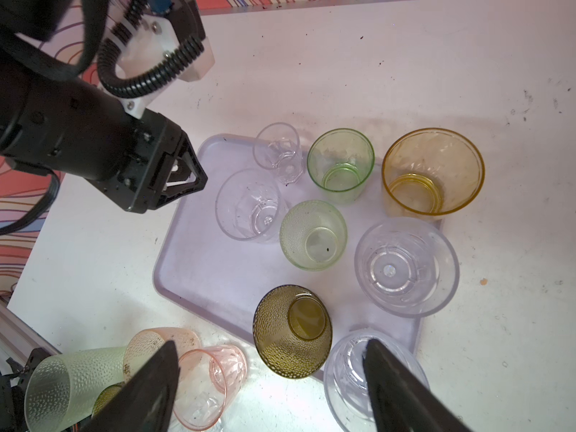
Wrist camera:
Camera distance of the surface at (550, 238), in cm? Just the number.
=> 28.6
Which of these two is further from the camera: the surface at (309, 324), the surface at (71, 247)?
=> surface at (71, 247)
Not the pixel distance, the real one: how far is the surface at (537, 334) from the surface at (485, 346), in cm? Just the number.
=> 4.7
Is the surface at (407, 252) less than 17 centimetres out from the lens? Return a boolean.
=> False
Is the surface at (485, 346) in excess of 20 centimetres from the lens? Return a boolean.
=> True
In this picture, how far from the camera is the surface at (354, 138), in cm? Just the number.
=> 29.1
Along the viewing direction, how far away is the surface at (537, 334), in cm? Just the number.
=> 26.9
